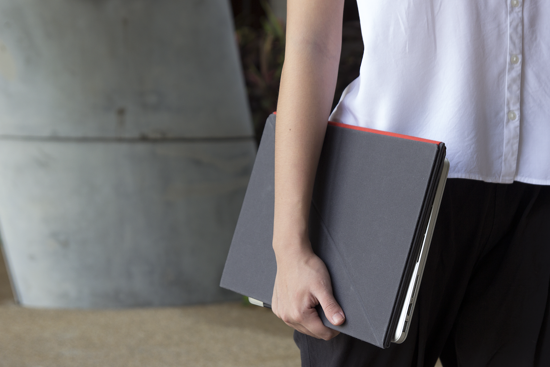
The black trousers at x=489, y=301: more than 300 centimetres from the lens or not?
Nope.
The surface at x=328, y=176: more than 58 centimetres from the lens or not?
Yep.
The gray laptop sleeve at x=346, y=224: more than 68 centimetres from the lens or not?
Yep.
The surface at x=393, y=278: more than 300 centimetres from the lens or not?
Nope.
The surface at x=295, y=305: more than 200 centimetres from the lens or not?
Nope.
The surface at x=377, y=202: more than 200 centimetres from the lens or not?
Nope.
